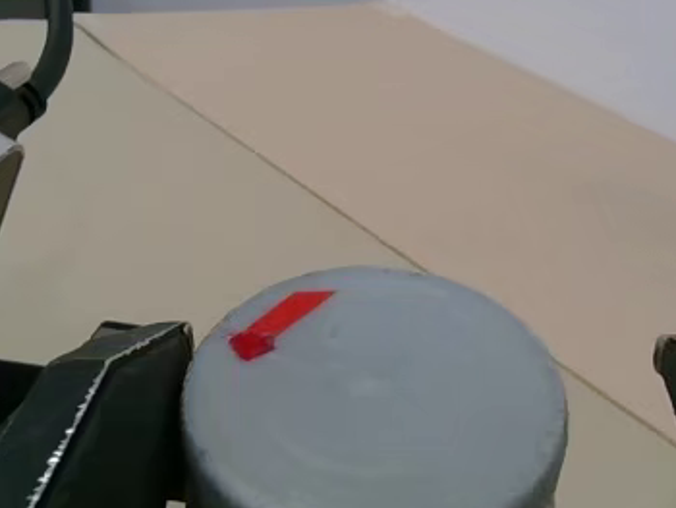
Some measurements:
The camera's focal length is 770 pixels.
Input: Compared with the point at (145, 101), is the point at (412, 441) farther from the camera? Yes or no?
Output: No.
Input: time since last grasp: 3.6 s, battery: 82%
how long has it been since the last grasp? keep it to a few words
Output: 3.6 s
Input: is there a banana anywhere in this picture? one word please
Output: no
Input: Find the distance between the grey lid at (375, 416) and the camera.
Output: 7.9 centimetres.
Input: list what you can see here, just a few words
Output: round grey object, red tape, dark gripper fingers, beige surface, dark cable
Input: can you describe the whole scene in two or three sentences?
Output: a round grey object with a strip of red tape on top sits in the foreground, with a dark gripper finger beside it on the left and part of another at the right edge. behind it is a plain beige surface with a thin diagonal seam running across it. a dark cable shows in the upper left, and there's a pale area in the top right.
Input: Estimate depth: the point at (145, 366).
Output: 8.4 centimetres.
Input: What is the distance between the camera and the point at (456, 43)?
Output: 80.5 centimetres.
